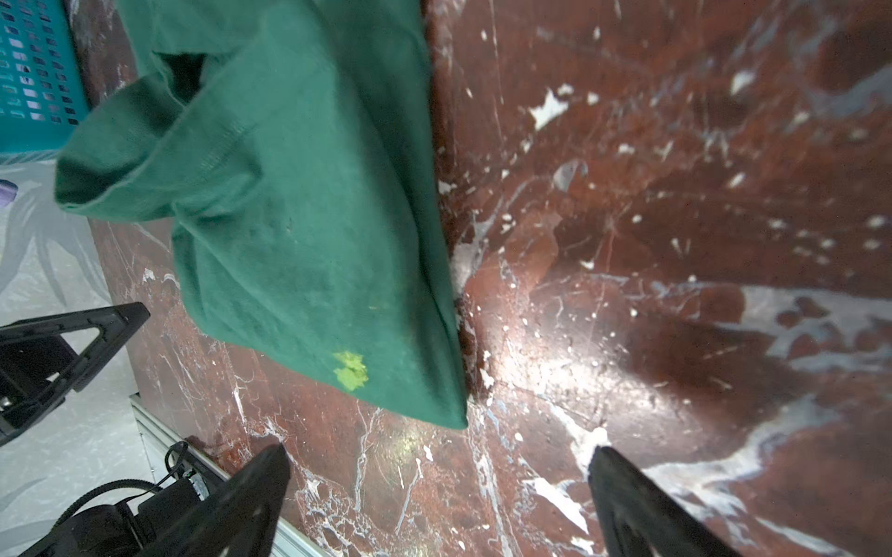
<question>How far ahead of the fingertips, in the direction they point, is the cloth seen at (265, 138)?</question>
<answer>10.1 cm</answer>
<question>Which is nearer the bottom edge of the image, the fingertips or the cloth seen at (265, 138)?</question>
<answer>The fingertips</answer>
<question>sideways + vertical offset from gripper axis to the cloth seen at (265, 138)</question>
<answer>Left by 7.8 cm, then up by 7.7 cm</answer>
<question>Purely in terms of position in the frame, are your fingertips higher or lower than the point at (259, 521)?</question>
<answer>Higher</answer>
